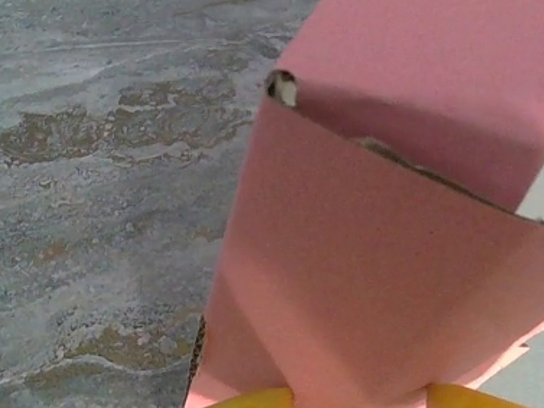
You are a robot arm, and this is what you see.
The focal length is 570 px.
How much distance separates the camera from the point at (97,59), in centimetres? 26 cm
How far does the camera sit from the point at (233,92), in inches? 10 in
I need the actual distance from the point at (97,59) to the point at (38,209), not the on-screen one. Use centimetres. 9 cm
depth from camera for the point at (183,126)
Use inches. 9 in
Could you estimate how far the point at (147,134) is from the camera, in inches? 9 in
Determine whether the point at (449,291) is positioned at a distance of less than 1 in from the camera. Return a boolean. false
